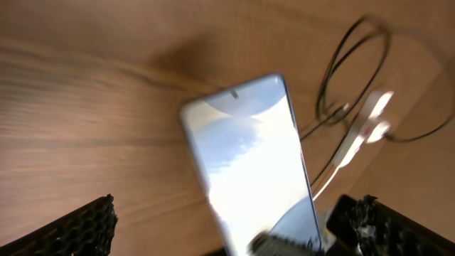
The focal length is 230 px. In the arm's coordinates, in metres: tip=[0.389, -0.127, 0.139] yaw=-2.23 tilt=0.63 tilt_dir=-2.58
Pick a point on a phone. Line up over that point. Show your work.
Phone: pixel (245, 152)
Going straight down, the gripper lands at: (127, 79)
Offset right in the image ~ 0.044 m
Offset up in the image ~ -0.022 m
Image right, in the arm's axes = (cos(yaw), sin(yaw)) = (cos(-2.23), sin(-2.23)) = (-0.612, -0.790)
Image up, in the arm's axes = (-sin(yaw), cos(yaw)) = (0.790, -0.612)
Move = offset right * image right + offset up * image up = 0.044 * (-0.612, -0.790) + (-0.022) * (0.790, -0.612) = (-0.044, -0.021) m
New position = tip + move = (0.389, -0.127) + (-0.044, -0.021) = (0.345, -0.148) m
Length of the move = sqrt((-0.044)**2 + (-0.021)**2) = 0.049 m
Lined up to begin with (within 0.02 m)? 0.049 >= 0.02, so no
